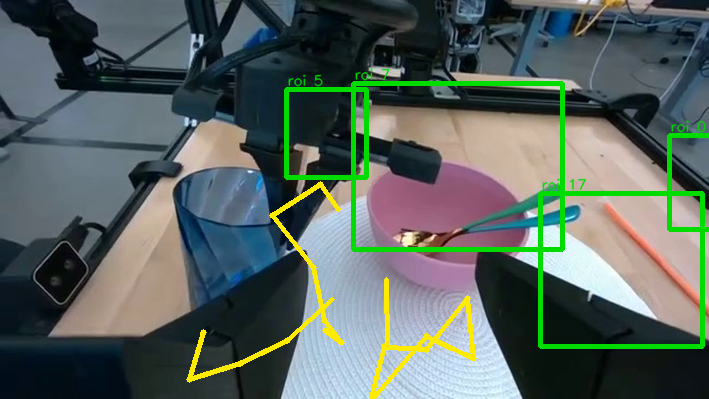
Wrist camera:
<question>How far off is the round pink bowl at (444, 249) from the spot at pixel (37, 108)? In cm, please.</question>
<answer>284.0</answer>
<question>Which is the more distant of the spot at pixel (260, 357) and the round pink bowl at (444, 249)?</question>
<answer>round pink bowl at (444, 249)</answer>
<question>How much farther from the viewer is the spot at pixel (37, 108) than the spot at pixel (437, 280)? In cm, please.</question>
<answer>189.8</answer>
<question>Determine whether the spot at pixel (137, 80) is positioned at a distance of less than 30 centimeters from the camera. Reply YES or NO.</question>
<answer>NO</answer>
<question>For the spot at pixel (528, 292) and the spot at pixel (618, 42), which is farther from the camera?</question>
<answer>spot at pixel (618, 42)</answer>
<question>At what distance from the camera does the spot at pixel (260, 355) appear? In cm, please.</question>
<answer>6.9</answer>
